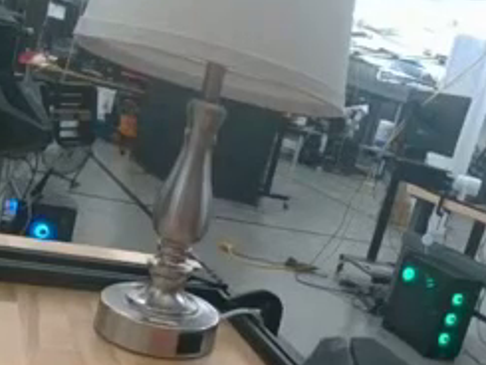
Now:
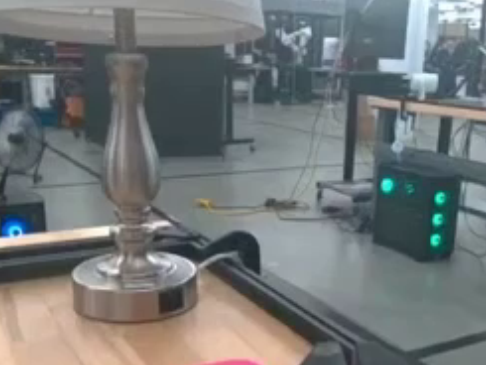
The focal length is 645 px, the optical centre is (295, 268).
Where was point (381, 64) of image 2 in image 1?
[429, 157]
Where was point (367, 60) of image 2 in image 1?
[417, 150]
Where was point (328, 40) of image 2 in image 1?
[383, 123]
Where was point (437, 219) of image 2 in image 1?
[450, 318]
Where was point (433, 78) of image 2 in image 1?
[476, 182]
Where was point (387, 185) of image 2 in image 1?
[409, 274]
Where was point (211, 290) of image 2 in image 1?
[227, 341]
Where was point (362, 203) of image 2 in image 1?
[379, 285]
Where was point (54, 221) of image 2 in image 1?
[82, 230]
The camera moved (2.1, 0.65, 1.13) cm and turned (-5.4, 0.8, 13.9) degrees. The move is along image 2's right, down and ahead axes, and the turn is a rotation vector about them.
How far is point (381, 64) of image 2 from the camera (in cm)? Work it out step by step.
Same point in image 1: (429, 157)
Lens distortion: small
Without the rotation = (429, 157) rotated by (5.4, -0.8, -13.9) degrees = (384, 65)
Disparity in x = 384 - 381 = 3 px, too small to triangulate
Depth: about 405.8 cm
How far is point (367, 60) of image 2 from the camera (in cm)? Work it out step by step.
Same point in image 1: (417, 150)
Lens distortion: small
Without the rotation = (417, 150) rotated by (5.4, -0.8, -13.9) degrees = (371, 61)
Disparity in x = 371 - 367 = 4 px, too small to triangulate
Depth: about 400.6 cm
